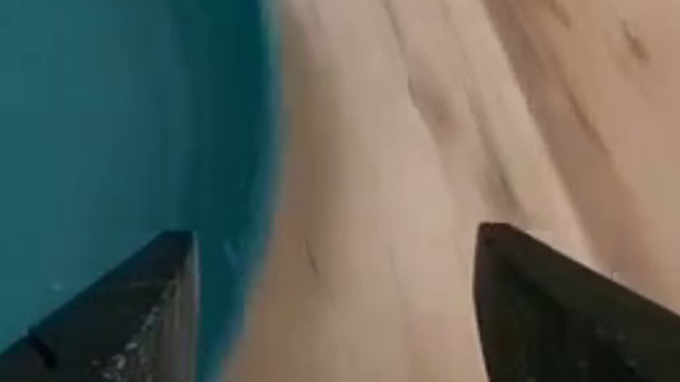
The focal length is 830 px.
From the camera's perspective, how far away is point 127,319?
0.078m

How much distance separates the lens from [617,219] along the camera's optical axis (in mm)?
151

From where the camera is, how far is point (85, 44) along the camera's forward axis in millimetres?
164

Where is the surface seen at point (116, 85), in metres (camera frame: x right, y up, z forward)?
(-0.044, 0.021, 0.161)

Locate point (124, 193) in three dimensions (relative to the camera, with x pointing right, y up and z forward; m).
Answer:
(-0.041, 0.000, 0.156)

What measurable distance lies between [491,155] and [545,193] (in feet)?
0.038

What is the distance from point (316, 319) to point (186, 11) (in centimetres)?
6.3

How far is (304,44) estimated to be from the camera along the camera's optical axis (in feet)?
0.546

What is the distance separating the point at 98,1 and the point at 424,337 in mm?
91

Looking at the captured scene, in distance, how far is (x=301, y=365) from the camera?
0.503ft

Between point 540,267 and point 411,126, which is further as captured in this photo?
point 411,126

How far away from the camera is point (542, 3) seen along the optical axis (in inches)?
6.34

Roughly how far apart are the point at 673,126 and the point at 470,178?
36 millimetres

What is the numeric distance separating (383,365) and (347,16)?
67 millimetres

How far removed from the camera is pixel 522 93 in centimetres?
15.8

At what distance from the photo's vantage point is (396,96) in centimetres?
16.1

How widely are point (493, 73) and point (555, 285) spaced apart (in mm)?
77

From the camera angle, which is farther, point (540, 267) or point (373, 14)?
point (373, 14)

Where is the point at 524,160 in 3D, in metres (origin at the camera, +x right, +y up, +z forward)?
(0.033, 0.006, 0.155)

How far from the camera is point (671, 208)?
150 mm
